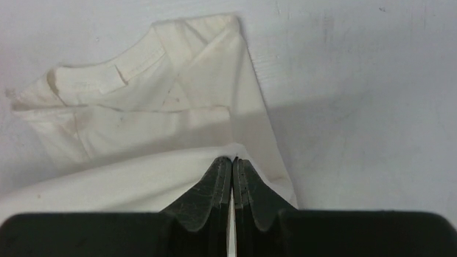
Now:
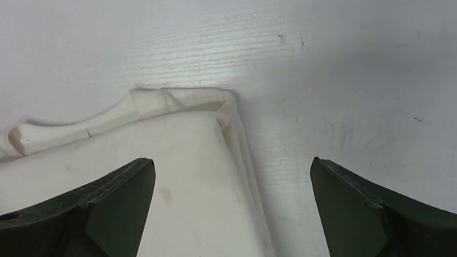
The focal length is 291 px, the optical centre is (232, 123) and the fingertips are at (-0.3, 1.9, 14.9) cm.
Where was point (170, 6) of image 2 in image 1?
out of view
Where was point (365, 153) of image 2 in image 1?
[343, 42]
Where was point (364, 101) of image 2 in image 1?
out of view
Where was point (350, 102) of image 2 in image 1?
out of view
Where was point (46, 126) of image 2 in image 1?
[78, 68]
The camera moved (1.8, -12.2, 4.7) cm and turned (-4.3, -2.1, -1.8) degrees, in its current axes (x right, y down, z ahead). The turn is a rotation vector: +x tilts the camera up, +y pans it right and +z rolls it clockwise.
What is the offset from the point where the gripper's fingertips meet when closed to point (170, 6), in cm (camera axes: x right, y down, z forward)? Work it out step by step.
Same point in image 1: out of view, so can't triangulate
Estimated depth ≈ 22.9 cm
Right of the camera = (x - centre x) * depth / focal length = (170 - 232) * 22.9 / 291 = -4.9 cm
Down from the camera = (y - centre y) * depth / focal length = (6 - 123) * 22.9 / 291 = -9.2 cm
From the fingertips = (right, down, depth) - fingertips = (-4.9, -9.2, 22.9) - (-0.3, 1.9, 14.9) = (-4.6, -11.1, 8.0) cm
Would closing now pinch that exact spot? no
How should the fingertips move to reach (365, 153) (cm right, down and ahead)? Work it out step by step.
Same point in image 1: (343, 42)
Lens distortion: small
With the camera's turn undone = (343, 42) rotated by (4.3, 2.1, 1.8) degrees = (361, 20)
Disparity in y = 20 - 153 = -133 px
Pixels from centre = 20 - 123 = -103 px
Depth = (focal length * move down - pixels from centre * move ahead) / disparity = (291 * (-12.2) - (-103) * 4.7) / (-133) = (-3550.2 - (-484.1)) / (-133) = -3066.1 / (-133) = 23.1 cm
Right of the camera = (x - centre x) * depth / focal length = (365 - 232) * 23.1 / 291 = 10.6 cm
Down from the camera = (y - centre y) * depth / focal length = (153 - 123) * 23.1 / 291 = 2.4 cm
From the fingertips = (right, down, depth) - fingertips = (10.6, 2.4, 23.1) - (-0.3, 1.9, 14.9) = (10.9, 0.5, 8.2) cm
Would closing now pinch that exact spot? no
